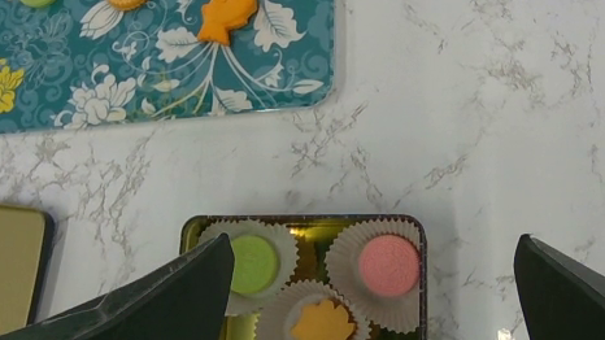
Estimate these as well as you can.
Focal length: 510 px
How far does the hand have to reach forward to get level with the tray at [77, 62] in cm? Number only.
30.3
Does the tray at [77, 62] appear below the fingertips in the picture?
No.
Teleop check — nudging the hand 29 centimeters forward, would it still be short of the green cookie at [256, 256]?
No.
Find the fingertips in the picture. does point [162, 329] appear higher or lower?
Lower.
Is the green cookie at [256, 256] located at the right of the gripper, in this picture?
No.
